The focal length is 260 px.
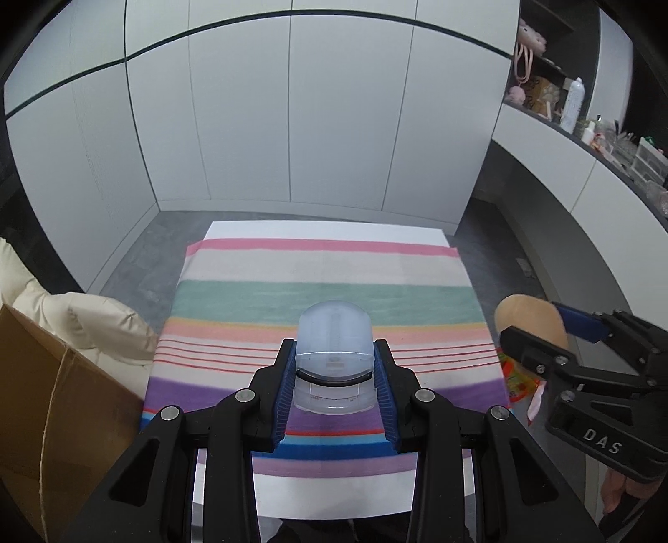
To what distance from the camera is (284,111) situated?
910 mm

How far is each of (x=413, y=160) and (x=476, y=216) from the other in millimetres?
767

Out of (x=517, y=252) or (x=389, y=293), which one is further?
(x=517, y=252)

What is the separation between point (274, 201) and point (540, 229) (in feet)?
5.207

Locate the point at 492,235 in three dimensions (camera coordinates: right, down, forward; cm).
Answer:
(101.9, -29.6, 137.2)

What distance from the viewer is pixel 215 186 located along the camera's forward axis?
48.01 inches

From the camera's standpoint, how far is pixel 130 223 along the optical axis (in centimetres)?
109.5

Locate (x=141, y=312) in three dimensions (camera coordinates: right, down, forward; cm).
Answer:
(-82.0, 12.9, 87.8)

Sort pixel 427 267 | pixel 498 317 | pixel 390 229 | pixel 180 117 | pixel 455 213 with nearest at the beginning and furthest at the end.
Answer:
pixel 498 317 < pixel 427 267 < pixel 390 229 < pixel 180 117 < pixel 455 213

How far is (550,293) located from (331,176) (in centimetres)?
135.0

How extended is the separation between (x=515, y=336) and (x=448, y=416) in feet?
0.303

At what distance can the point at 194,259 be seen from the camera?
460 millimetres

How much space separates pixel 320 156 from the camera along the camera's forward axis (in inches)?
42.12

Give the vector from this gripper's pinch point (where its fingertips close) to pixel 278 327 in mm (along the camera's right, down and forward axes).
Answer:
(-81, 33, 248)

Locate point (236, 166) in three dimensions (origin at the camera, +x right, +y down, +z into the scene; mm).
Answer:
(-477, -577, 1126)

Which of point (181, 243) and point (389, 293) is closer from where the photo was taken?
point (389, 293)

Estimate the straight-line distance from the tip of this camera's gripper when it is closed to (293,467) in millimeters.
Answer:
228

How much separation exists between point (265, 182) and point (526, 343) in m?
1.287

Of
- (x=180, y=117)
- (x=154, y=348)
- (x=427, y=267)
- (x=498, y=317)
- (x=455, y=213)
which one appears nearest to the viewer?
(x=498, y=317)

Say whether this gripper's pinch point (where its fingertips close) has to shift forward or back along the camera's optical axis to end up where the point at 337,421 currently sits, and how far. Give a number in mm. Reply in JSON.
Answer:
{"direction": "forward", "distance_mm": 162}

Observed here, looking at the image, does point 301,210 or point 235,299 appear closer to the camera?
point 235,299

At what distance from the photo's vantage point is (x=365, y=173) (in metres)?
1.112

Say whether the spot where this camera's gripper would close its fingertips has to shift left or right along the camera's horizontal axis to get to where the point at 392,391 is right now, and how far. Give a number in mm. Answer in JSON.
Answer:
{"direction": "right", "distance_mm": 21}

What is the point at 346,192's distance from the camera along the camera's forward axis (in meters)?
1.206

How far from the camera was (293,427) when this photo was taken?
283 mm

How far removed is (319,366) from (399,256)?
0.421 metres

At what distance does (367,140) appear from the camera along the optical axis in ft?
3.242
